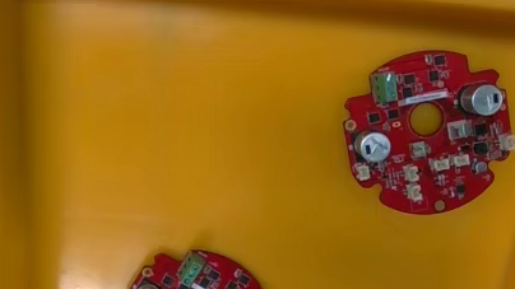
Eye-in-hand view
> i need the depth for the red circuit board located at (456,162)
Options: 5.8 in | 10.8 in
10.8 in
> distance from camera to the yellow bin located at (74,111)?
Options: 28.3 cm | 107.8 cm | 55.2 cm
28.3 cm
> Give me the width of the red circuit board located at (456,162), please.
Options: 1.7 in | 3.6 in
3.6 in
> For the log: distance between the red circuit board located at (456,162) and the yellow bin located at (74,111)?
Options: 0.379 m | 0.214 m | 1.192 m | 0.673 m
0.214 m
